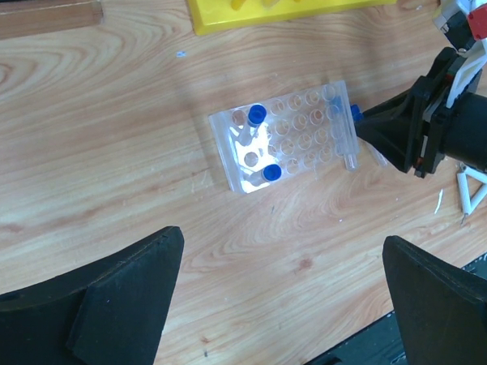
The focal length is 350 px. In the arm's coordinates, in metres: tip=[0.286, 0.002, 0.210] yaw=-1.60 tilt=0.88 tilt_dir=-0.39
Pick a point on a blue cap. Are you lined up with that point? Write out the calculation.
Blue cap: at (258, 111)
Where the gripper would land, going straight down: (199, 199)
Offset right in the image ~ 0.030 m
Offset up in the image ~ 0.073 m
Image right, in the arm's axes = (cos(yaw), sin(yaw)) = (cos(-1.60), sin(-1.60)) = (-0.029, -1.000)
Image up, in the arm's axes = (-sin(yaw), cos(yaw)) = (1.000, -0.029)
Move = offset right * image right + offset up * image up = 0.030 * (-0.029, -1.000) + 0.073 * (1.000, -0.029) = (0.072, -0.032) m
Goal = tip + move = (0.286, 0.002) + (0.072, -0.032) = (0.358, -0.030) m
Distance to move = sqrt(0.072**2 + (-0.032)**2) = 0.079 m
Lined up (within 0.02 m)? 0.079 >= 0.02, so no
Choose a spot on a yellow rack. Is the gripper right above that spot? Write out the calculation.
Yellow rack: at (222, 12)
Where the gripper would land, going straight down: (199, 199)
Offset right in the image ~ 0.015 m
Offset up in the image ~ 0.168 m
Image right, in the arm's axes = (cos(yaw), sin(yaw)) = (cos(-1.60), sin(-1.60)) = (-0.029, -1.000)
Image up, in the arm's axes = (-sin(yaw), cos(yaw)) = (1.000, -0.029)
Move = offset right * image right + offset up * image up = 0.015 * (-0.029, -1.000) + 0.168 * (1.000, -0.029) = (0.168, -0.020) m
Goal = tip + move = (0.286, 0.002) + (0.168, -0.020) = (0.454, -0.018) m
Distance to move = sqrt(0.168**2 + (-0.020)**2) = 0.169 m
Lined up (within 0.02 m)? 0.169 >= 0.02, so no
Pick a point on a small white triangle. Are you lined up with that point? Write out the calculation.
Small white triangle: at (470, 202)
Where the gripper would land, going straight down: (199, 199)
Offset right in the image ~ 0.363 m
Offset up in the image ~ -0.008 m
Image right, in the arm's axes = (cos(yaw), sin(yaw)) = (cos(-1.60), sin(-1.60)) = (-0.029, -1.000)
Image up, in the arm's axes = (-sin(yaw), cos(yaw)) = (1.000, -0.029)
Move = offset right * image right + offset up * image up = 0.363 * (-0.029, -1.000) + (-0.008) * (1.000, -0.029) = (-0.019, -0.363) m
Goal = tip + move = (0.286, 0.002) + (-0.019, -0.363) = (0.267, -0.361) m
Distance to move = sqrt((-0.019)**2 + (-0.363)**2) = 0.363 m
Lined up (within 0.02 m)? 0.363 >= 0.02, so no
